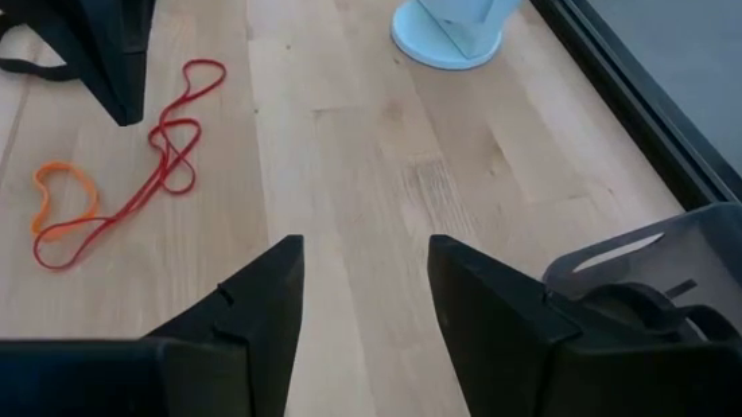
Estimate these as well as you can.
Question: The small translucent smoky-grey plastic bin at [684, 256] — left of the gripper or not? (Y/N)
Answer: N

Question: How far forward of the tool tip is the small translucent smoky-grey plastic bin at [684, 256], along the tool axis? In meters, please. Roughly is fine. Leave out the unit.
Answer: 0.12

